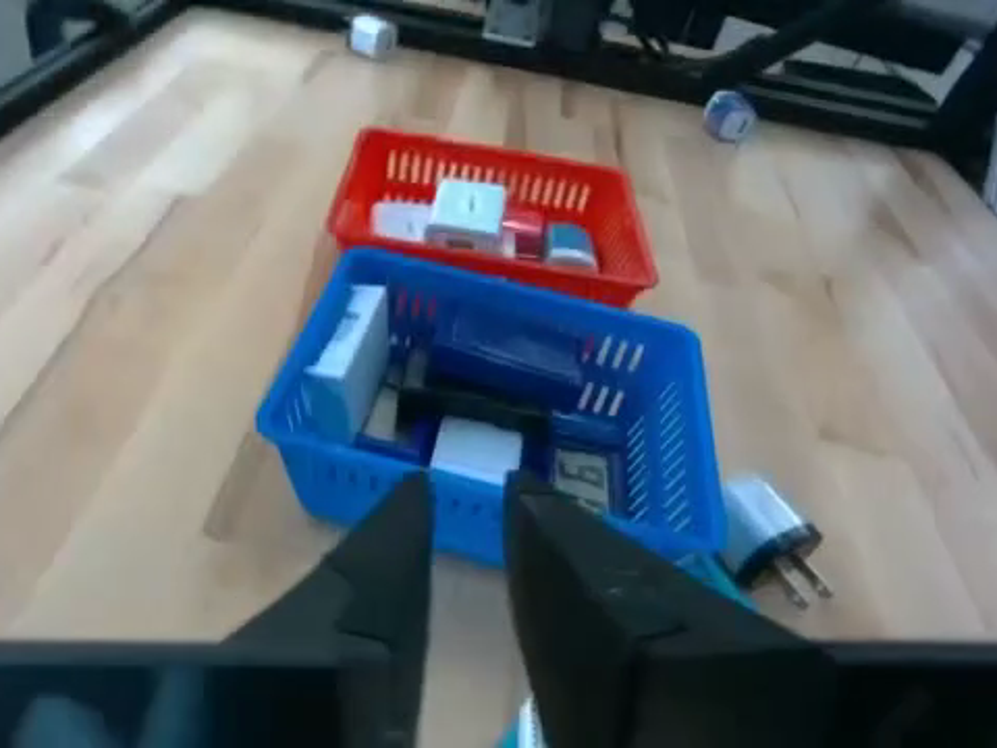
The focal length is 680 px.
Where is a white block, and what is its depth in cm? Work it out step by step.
Position in the image: (478, 447)
Edge pixels: (436, 440), (521, 461)
Size in the image = sqrt((521 - 436)^2 + (461 - 440)^2) = 88 px
Physical size: about 3.5 cm
Depth = focal length * physical size / size in the image = 680 * 3.5 / 88 = 27.0 cm
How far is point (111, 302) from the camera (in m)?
0.332
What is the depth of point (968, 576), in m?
0.276
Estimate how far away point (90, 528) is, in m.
0.245
